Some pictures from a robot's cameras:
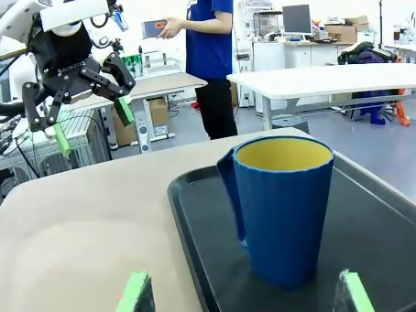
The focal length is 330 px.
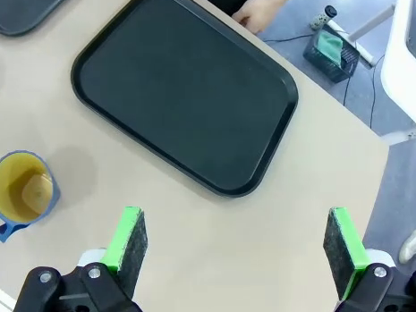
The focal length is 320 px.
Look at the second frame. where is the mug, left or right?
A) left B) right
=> A
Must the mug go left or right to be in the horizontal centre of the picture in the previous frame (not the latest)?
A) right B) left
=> B
